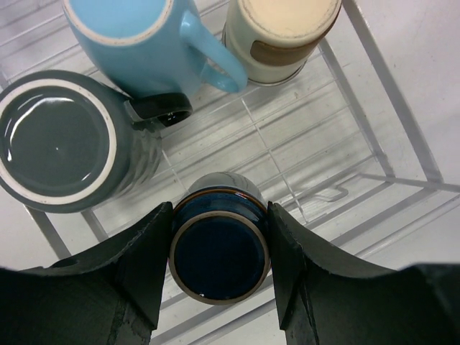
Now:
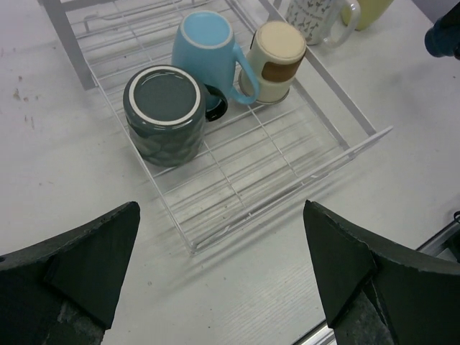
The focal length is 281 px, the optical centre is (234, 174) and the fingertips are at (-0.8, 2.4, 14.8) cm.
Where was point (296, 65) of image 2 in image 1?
[314, 42]
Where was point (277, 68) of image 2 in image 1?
[275, 51]
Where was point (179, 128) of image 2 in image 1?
[80, 208]
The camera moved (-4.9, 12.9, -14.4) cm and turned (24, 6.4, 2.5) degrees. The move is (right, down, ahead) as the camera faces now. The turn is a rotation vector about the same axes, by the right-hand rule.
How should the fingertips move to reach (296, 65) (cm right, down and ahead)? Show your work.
Match in image 1: (314, 42)
Lens distortion: small
Corrected for the turn = (314, 42) rotated by (-24, -6.4, -2.5) degrees = (272, 168)
Parallax in y = 168 − 65 = 103 px
Pixels from centre = 168 − 174 = -6 px
Depth = (focal length × move down − pixels from centre × move ahead) / parallax = (281 × 12.9 − (-6) × (-14.4)) / 103 = (3624.9 − 86.4) / 103 = 3538.5 / 103 = 34.4 cm
Right of the camera ≈ 7.6 cm
Down from the camera ≈ -13.5 cm
From the fingertips = (right, down, depth) − fingertips = (7.6, -13.5, 34.4) − (-0.8, 2.4, 14.8) = (8.4, -15.9, 19.6) cm
Would the fingertips close on that exact spot? no
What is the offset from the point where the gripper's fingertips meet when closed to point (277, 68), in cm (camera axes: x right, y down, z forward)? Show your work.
Match in image 1: (275, 51)
Lens distortion: small
Corrected for the turn = (275, 51) rotated by (-24, -6.4, -2.5) degrees = (238, 175)
Parallax in y = 175 − 68 = 107 px
Pixels from centre = 175 − 174 = 1 px
Depth = (focal length × move down − pixels from centre × move ahead) / parallax = (281 × 12.9 − 1 × (-14.4)) / 107 = (3624.9 − (-14.4)) / 107 = 3639.3 / 107 = 34.0 cm
Right of the camera ≈ 5.3 cm
Down from the camera ≈ -12.9 cm
From the fingertips = (right, down, depth) − fingertips = (5.3, -12.9, 34.0) − (-0.8, 2.4, 14.8) = (6.1, -15.3, 19.2) cm
Would the fingertips close on that exact spot? no
